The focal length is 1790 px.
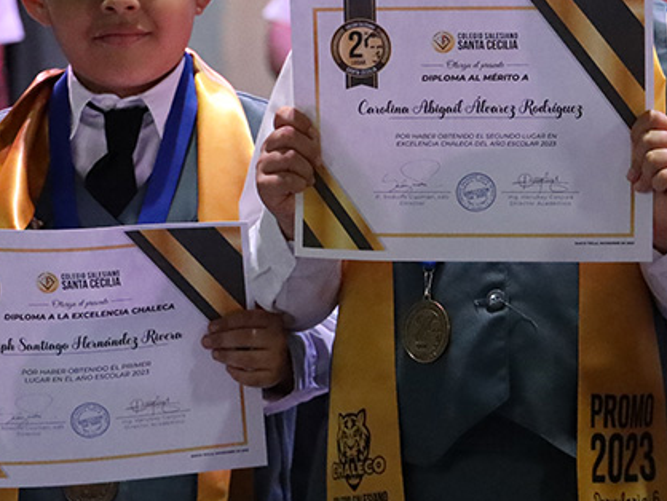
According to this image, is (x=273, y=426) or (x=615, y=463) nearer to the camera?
(x=615, y=463)

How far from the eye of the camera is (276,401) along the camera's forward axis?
6.51 ft

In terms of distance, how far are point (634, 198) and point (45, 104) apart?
722mm

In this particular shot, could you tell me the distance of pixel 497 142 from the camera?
5.59 ft

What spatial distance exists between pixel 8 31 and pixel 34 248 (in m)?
2.30

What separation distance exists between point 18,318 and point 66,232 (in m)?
0.11

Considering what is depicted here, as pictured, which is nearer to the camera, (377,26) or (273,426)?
(377,26)

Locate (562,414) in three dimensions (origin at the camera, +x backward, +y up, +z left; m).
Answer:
(-1.75, -0.16, -0.22)

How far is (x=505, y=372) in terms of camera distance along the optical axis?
1.75 meters

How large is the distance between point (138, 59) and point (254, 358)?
358 millimetres

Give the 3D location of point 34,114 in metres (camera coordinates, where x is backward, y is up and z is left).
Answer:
(-2.04, 0.15, 0.33)

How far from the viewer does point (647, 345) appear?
178 cm

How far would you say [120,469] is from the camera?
1.90 m

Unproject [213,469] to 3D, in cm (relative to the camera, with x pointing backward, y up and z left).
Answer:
(-192, -23, 12)

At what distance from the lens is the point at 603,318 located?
1.76m

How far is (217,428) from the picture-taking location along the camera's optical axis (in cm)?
191

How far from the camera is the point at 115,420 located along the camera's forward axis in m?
1.91

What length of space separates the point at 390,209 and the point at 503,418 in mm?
239

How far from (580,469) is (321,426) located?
63cm

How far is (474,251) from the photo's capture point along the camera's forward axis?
170 cm
